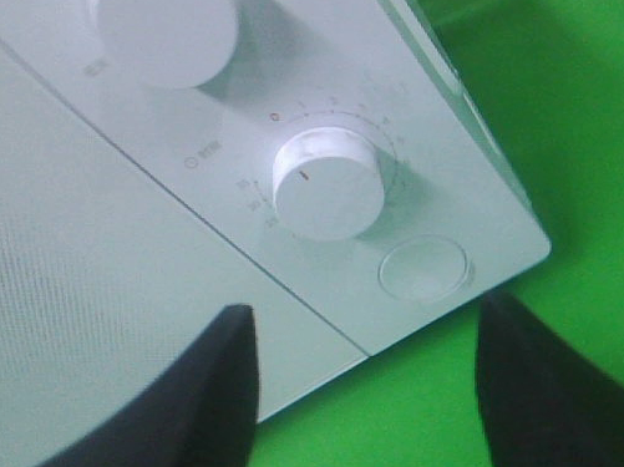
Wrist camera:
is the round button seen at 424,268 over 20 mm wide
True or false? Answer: true
